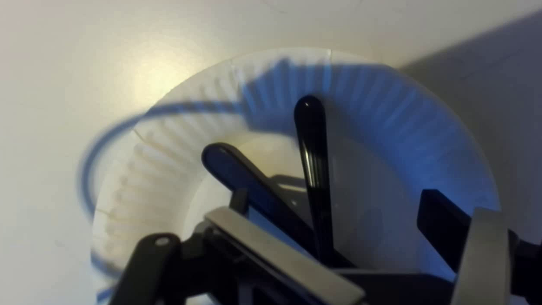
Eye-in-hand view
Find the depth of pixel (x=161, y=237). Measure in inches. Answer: Roughly 4 in from the viewpoint.
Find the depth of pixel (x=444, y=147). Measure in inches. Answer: Roughly 7 in from the viewpoint.
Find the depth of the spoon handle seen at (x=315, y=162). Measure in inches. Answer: Roughly 7 in from the viewpoint.
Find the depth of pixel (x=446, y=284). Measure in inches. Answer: Roughly 4 in from the viewpoint.
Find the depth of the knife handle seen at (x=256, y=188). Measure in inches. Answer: Roughly 7 in from the viewpoint.
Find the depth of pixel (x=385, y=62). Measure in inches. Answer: Roughly 7 in from the viewpoint.
